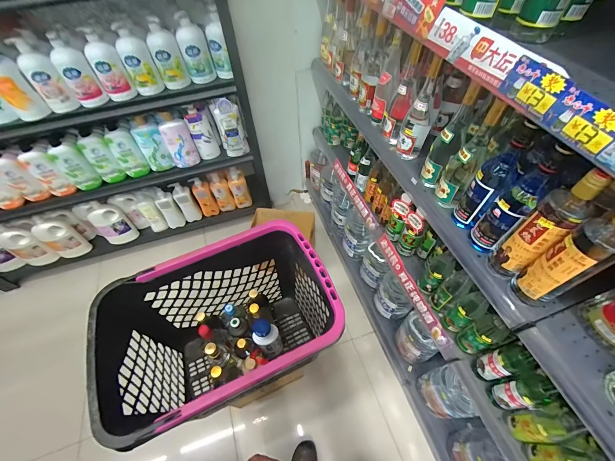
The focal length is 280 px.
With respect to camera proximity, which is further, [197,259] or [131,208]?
[131,208]

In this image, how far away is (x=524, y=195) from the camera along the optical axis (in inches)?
19.70

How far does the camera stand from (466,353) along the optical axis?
79.4 cm

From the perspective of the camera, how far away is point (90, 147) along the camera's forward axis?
107.9 centimetres

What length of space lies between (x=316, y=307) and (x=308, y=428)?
67.6cm

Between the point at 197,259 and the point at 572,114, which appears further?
the point at 197,259

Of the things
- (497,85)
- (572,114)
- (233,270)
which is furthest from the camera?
(233,270)

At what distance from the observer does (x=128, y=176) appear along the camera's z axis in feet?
4.108

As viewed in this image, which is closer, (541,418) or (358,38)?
(541,418)

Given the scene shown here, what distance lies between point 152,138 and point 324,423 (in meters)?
1.390

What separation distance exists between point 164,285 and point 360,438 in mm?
978

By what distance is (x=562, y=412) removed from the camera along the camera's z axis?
0.578m

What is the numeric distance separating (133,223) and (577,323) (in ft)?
5.694

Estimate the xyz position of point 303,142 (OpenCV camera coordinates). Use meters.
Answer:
(-0.021, -0.480, 1.514)

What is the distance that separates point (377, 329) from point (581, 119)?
110.6 cm

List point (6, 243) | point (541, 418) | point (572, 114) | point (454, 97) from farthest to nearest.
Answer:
point (6, 243), point (454, 97), point (541, 418), point (572, 114)

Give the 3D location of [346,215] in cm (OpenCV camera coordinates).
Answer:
(18.7, -7.0, 131.8)

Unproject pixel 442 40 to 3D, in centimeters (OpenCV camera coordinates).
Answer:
(25.3, -35.5, 51.9)

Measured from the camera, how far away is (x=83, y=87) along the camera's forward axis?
0.899 metres

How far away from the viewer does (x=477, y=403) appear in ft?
2.573

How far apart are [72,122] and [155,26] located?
48.7 cm

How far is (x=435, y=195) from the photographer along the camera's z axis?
27.87 inches

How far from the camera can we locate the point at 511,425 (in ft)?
2.251
